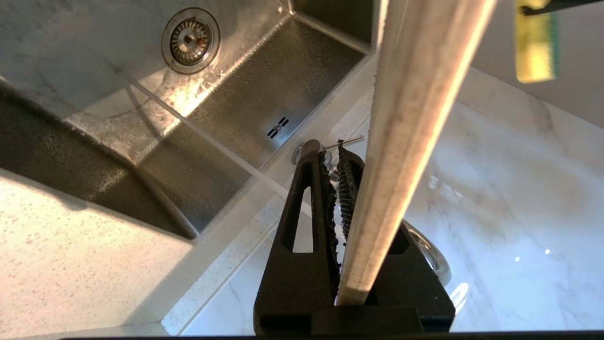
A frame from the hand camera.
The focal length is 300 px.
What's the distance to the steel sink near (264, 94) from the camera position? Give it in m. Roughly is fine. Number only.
0.62
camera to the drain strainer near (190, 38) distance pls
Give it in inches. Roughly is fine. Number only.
21
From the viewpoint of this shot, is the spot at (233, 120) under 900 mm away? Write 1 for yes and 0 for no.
1
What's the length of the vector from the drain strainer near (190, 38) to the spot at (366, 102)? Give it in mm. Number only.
399
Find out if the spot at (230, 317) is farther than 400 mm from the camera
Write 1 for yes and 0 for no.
1
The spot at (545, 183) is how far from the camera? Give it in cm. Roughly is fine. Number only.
65
